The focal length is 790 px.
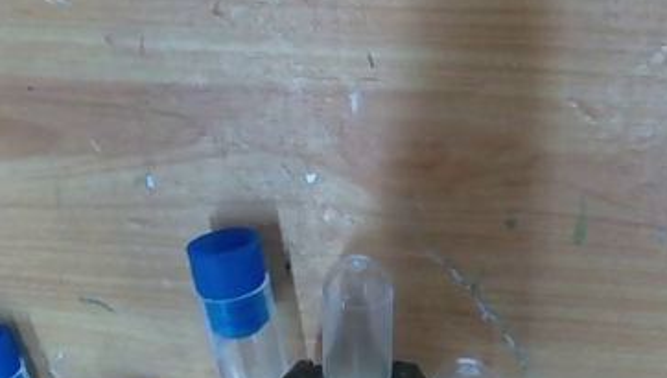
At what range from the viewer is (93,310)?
0.518 ft

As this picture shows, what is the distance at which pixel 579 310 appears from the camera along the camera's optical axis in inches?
5.36

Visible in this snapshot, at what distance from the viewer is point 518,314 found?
139 mm

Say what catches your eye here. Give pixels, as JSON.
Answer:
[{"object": "blue-capped clear tubes", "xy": [233, 303]}, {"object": "uncapped clear tube", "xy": [356, 312]}]

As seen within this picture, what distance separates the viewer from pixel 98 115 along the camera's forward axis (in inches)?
5.61

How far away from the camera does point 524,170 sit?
130 millimetres

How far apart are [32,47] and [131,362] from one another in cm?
6.3

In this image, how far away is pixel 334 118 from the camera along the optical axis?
5.26 inches

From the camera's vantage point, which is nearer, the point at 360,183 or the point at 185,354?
the point at 360,183

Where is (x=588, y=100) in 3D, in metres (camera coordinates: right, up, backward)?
(0.040, 0.014, -0.124)

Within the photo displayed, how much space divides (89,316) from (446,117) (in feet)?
0.268

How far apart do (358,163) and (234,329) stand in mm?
36

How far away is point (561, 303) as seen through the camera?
0.136 meters

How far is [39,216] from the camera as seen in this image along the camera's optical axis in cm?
15.2

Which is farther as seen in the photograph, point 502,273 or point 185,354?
point 185,354

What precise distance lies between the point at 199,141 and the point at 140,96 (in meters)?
0.012

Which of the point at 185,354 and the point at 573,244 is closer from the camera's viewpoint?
the point at 573,244

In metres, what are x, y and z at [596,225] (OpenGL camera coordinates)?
(0.044, -0.006, -0.130)
